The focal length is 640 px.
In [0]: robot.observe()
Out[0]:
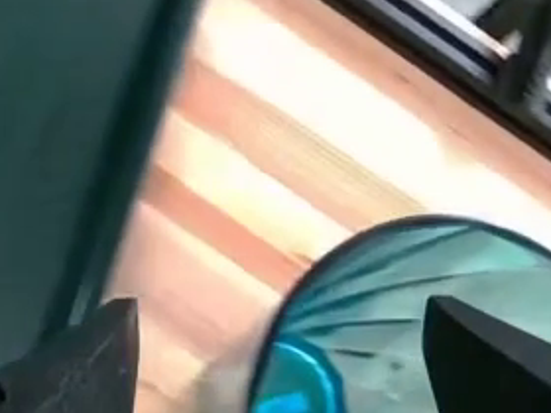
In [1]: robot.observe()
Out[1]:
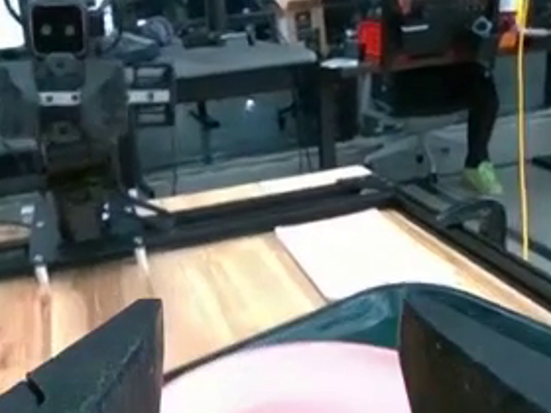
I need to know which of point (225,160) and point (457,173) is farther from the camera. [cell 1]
Point (225,160).
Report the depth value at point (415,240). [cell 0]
About 319 mm.
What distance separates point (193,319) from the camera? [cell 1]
About 566 mm.
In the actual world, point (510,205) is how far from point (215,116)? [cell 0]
About 160 mm.
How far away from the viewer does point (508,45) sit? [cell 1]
About 2393 mm.
